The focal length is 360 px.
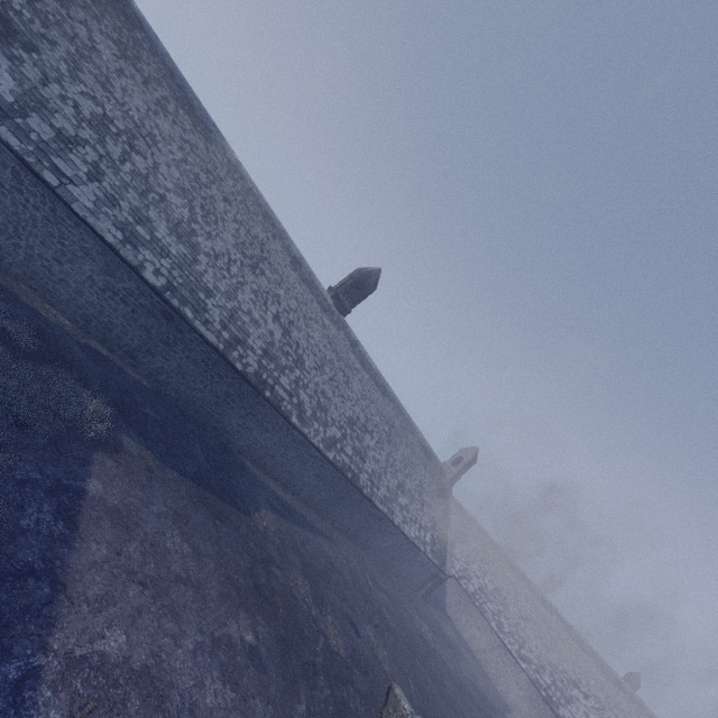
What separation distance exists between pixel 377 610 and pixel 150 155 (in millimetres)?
23333

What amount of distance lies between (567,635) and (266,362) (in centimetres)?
4167

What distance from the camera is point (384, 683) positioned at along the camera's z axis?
1354 centimetres

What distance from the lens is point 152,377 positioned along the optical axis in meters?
14.3

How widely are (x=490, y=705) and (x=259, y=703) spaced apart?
88.7 feet

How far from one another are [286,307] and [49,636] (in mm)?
15709

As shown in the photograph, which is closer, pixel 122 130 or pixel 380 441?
pixel 122 130

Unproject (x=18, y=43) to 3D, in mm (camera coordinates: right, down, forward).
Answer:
(-10099, -9367, 10648)

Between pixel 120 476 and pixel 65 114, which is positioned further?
pixel 65 114

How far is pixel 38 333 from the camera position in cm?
1034

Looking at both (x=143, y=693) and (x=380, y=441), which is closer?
(x=143, y=693)

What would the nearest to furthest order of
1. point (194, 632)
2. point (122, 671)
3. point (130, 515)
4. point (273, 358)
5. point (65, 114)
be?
point (122, 671), point (194, 632), point (130, 515), point (65, 114), point (273, 358)

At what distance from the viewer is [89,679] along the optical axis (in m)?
5.36

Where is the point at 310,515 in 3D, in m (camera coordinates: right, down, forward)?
(-2.76, 8.85, 20.31)

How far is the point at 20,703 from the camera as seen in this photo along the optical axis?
14.8ft

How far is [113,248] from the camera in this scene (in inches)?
471

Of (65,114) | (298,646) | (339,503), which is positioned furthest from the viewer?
(339,503)

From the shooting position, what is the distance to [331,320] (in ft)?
77.3

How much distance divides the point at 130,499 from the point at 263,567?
5.26m

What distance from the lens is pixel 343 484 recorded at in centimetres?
2156

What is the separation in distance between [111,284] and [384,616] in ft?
66.1

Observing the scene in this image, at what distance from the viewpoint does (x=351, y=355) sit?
982 inches

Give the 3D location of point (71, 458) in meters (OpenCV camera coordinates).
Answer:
(-6.48, 2.24, 8.09)
